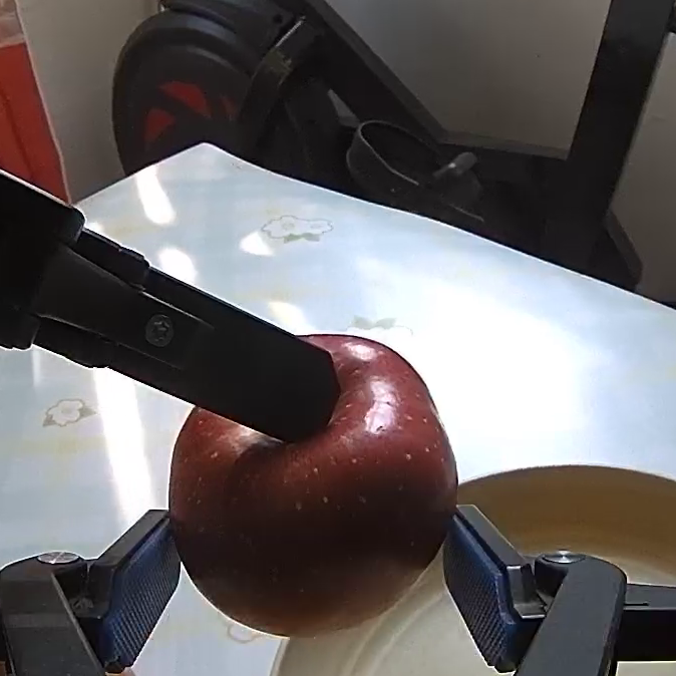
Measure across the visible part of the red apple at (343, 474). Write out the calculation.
True span ≈ 5.2 cm
Endpoints: (189, 573), (438, 415)
Span in pixels = sqrt((438 - 189)^2 + (573 - 415)^2) = 295 px
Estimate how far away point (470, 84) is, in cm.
108.9
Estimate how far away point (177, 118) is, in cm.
109.4
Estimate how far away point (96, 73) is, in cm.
124.9
